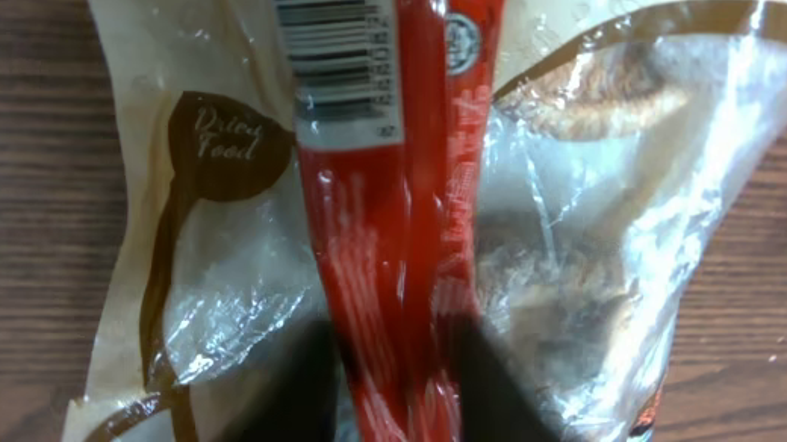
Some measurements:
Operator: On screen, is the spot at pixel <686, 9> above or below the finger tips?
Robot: The spot at pixel <686, 9> appears above the finger tips in the photo.
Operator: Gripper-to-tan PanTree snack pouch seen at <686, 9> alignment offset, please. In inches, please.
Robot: For the TCP to aim directly at the tan PanTree snack pouch seen at <686, 9>, the required in-plane correction is 2.3in to the right and 2.3in up.
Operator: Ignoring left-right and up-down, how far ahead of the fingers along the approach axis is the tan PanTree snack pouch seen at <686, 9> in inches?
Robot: Measured along the approach axis, the fingertips are short of the tan PanTree snack pouch seen at <686, 9> by 1.2in.
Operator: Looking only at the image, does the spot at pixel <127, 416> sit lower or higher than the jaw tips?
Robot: The spot at pixel <127, 416> is lower in the image.
